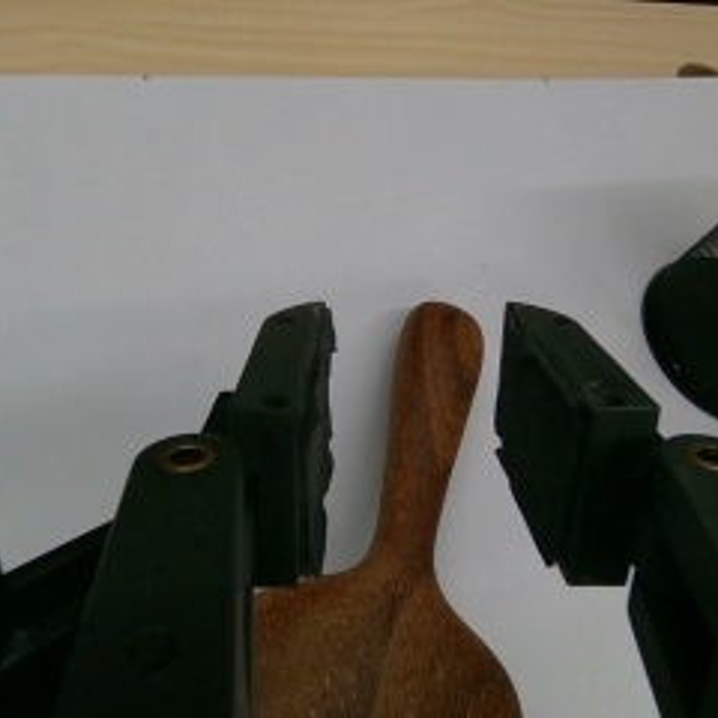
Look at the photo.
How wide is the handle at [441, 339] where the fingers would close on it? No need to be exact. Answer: 2 cm
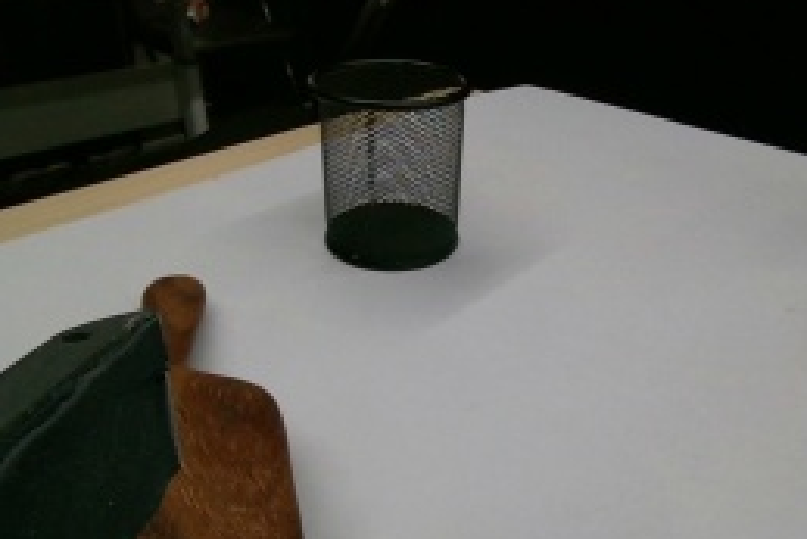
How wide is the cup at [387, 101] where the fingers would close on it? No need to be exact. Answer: 7 cm
